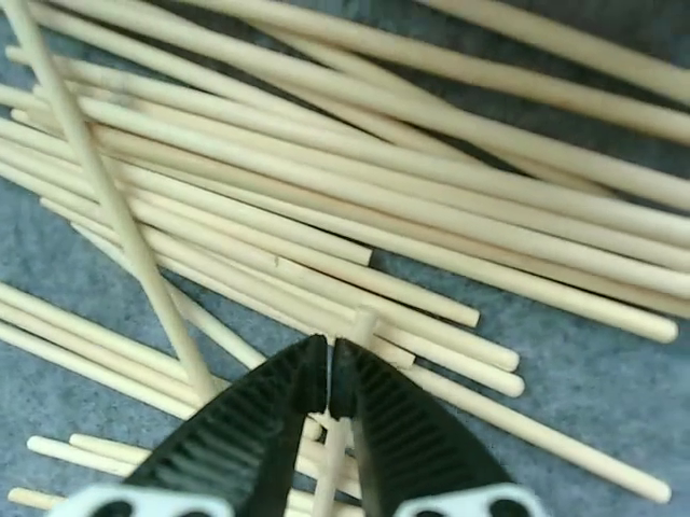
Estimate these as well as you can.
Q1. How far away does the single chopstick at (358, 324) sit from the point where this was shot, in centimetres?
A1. It's about 13.2 centimetres away.

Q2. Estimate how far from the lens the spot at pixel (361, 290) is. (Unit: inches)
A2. 5.2 inches from the camera.

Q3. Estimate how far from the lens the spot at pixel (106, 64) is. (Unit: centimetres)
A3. 14.3 centimetres, roughly.

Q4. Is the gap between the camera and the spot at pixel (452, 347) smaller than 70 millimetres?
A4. No.

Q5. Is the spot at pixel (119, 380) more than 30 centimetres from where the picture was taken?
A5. No.

